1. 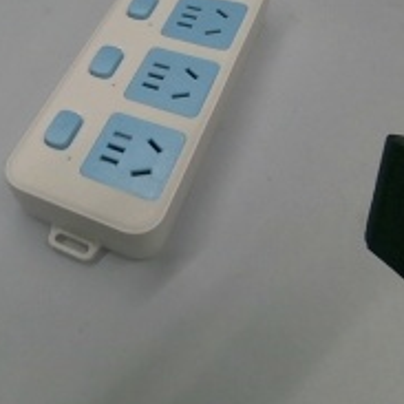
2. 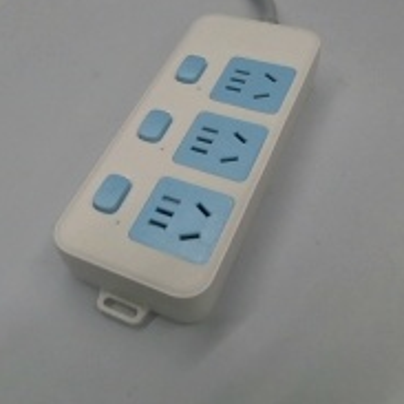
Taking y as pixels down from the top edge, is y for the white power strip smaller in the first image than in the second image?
Yes
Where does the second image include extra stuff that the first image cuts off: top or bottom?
Top
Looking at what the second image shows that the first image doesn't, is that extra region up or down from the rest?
Up
